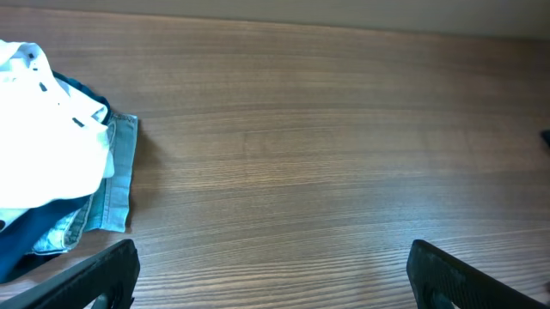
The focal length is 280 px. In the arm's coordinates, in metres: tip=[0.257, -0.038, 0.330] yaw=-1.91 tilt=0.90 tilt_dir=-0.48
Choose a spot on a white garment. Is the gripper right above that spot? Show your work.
White garment: at (54, 151)
Spot straight below the gripper: (233, 276)
Offset right in the picture: about -0.208 m
Offset up in the picture: about 0.121 m
Picture right, in the arm's axes = (cos(yaw), sin(yaw)) = (cos(-1.91), sin(-1.91)) = (-0.333, -0.943)
Picture up, in the arm's axes = (-sin(yaw), cos(yaw)) = (0.943, -0.333)
Move = offset right * picture right + offset up * picture up = -0.208 * (-0.333, -0.943) + 0.121 * (0.943, -0.333) = (0.183, 0.156) m
Goal = tip + move = (0.257, -0.038) + (0.183, 0.156) = (0.440, 0.118) m
Distance to move = sqrt(0.183^2 + 0.156^2) = 0.240 m
Lined up (within 0.02 m)? 0.240 >= 0.02, so no
